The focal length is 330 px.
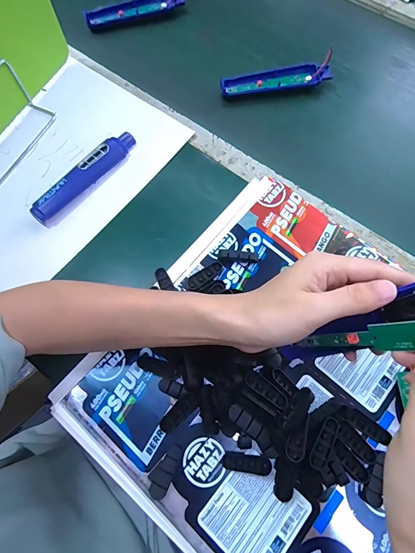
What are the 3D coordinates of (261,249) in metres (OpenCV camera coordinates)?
(0.068, -0.034, 0.407)

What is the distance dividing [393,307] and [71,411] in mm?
317

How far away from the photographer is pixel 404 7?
0.58 m

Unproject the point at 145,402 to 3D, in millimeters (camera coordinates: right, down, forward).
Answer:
(-66, 134, 344)

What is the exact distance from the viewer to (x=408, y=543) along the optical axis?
175 millimetres

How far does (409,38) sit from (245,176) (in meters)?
0.42

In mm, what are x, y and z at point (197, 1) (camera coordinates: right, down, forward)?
(-18, -497, 590)

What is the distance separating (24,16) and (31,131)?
13.7 cm

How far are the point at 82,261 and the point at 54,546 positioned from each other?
0.30 meters

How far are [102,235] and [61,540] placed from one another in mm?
336

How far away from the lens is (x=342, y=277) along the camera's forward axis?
0.804 feet

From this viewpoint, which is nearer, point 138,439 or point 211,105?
point 138,439

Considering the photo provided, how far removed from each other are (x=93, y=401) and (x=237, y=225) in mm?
262

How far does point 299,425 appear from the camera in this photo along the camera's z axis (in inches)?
12.35

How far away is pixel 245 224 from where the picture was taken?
416 millimetres

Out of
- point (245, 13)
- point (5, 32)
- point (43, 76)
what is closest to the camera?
point (5, 32)

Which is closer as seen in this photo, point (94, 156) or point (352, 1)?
point (94, 156)

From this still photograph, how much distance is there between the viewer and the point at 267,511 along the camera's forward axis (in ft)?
1.02

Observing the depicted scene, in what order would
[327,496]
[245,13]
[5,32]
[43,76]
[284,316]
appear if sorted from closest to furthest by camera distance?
1. [284,316]
2. [327,496]
3. [5,32]
4. [43,76]
5. [245,13]

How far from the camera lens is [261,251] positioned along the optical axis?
0.41 metres

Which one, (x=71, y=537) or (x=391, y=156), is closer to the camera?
(x=71, y=537)

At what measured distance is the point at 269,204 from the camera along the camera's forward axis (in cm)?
42.2

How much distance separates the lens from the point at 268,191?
426 millimetres
